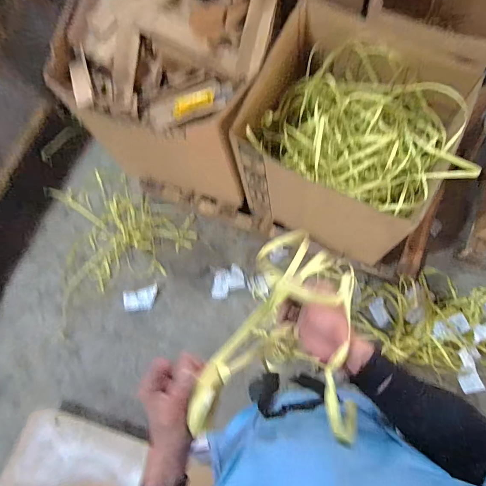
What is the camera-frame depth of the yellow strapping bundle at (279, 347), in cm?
45.9
